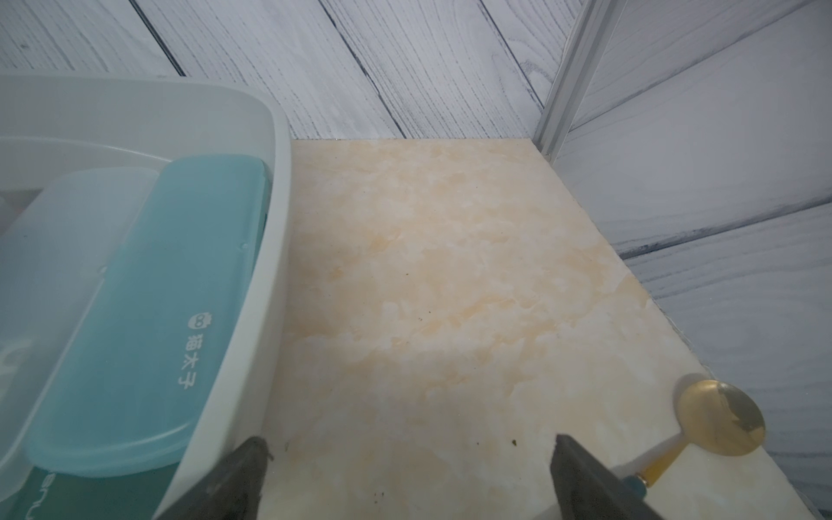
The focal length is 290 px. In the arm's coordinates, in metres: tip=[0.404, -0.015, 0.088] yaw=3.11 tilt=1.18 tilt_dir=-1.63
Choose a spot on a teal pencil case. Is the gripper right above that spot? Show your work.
Teal pencil case: at (148, 323)
Going straight down, the gripper lands at: (401, 476)
Gap right in the picture ≈ -0.129 m
Gap up in the picture ≈ 0.050 m
Picture right, in the arm's axes = (cos(yaw), sin(yaw)) = (cos(3.11), sin(3.11)) = (-1.000, 0.032)
Picture up, in the arm's axes = (-sin(yaw), cos(yaw)) = (-0.032, -1.000)
Move = gap right · picture right + gap up · picture up = -0.129 · (-1.000, 0.032) + 0.050 · (-0.032, -1.000) = (0.127, -0.054) m
Goal = tip + move = (0.404, -0.015) + (0.127, -0.054) = (0.531, -0.069) m
Length of the move = √(0.127² + (-0.054)²) = 0.138 m
Lined up (within 0.02 m)? 0.138 ≥ 0.02, so no
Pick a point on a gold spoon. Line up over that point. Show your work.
Gold spoon: at (720, 423)
Going straight down, the gripper lands at: (401, 476)
Gap right in the picture ≈ 0.191 m
Gap up in the picture ≈ 0.027 m
Picture right, in the arm's axes = (cos(yaw), sin(yaw)) = (cos(3.11), sin(3.11)) = (-1.000, 0.032)
Picture up, in the arm's axes = (-sin(yaw), cos(yaw)) = (-0.032, -1.000)
Move = gap right · picture right + gap up · picture up = 0.191 · (-1.000, 0.032) + 0.027 · (-0.032, -1.000) = (-0.192, -0.021) m
Goal = tip + move = (0.404, -0.015) + (-0.192, -0.021) = (0.212, -0.036) m
Length of the move = √((-0.192)² + (-0.021)²) = 0.193 m
Lined up already (within 0.02 m)? 0.193 ≥ 0.02, so no
